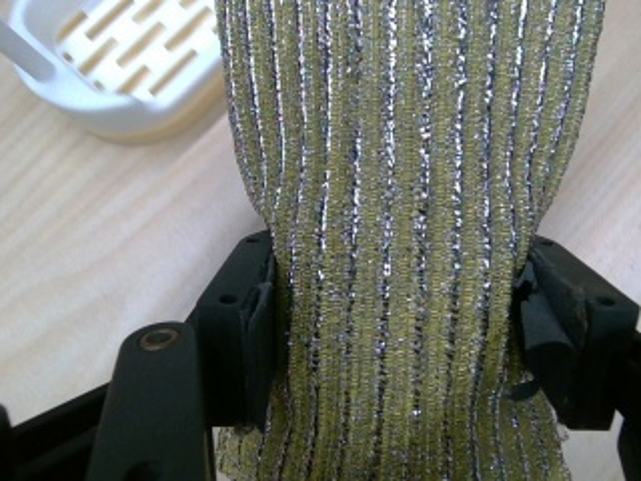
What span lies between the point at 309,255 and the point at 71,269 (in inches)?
4.77

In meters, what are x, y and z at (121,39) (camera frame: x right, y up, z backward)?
(-0.073, 0.074, -0.166)

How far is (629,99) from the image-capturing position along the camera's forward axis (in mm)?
152

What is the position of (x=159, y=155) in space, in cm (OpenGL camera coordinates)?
(-6.0, 3.2, -16.9)

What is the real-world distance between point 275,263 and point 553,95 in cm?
5.9

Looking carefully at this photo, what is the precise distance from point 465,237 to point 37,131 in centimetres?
17.4

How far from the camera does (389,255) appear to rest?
7.7cm

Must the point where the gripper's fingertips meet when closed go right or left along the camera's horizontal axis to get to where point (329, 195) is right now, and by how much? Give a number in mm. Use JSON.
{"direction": "left", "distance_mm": 17}

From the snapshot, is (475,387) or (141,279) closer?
(475,387)

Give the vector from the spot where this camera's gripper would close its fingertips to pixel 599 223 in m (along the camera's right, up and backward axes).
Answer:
(0.079, 0.014, -0.032)

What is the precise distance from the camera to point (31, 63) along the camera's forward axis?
141 mm

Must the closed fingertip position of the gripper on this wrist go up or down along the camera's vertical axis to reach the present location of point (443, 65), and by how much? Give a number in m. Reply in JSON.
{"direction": "up", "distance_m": 0.037}

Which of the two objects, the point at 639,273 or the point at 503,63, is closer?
the point at 503,63

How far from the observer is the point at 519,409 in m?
0.08

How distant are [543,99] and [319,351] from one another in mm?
60

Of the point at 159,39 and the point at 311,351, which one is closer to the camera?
the point at 311,351

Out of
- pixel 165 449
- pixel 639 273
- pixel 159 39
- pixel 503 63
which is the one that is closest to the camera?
pixel 165 449

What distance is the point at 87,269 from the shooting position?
6.43 inches

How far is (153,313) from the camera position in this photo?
0.16m

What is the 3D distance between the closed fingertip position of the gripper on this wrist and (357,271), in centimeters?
3.6

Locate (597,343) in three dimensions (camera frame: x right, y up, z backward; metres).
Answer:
(0.044, -0.016, -0.065)

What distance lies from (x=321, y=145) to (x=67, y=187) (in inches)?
5.22

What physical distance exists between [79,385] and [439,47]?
156 mm

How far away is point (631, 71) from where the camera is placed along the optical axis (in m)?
0.15

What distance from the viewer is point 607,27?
0.518ft

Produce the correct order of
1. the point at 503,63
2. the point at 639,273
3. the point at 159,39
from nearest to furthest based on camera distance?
the point at 503,63
the point at 639,273
the point at 159,39

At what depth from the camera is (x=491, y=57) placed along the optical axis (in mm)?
70
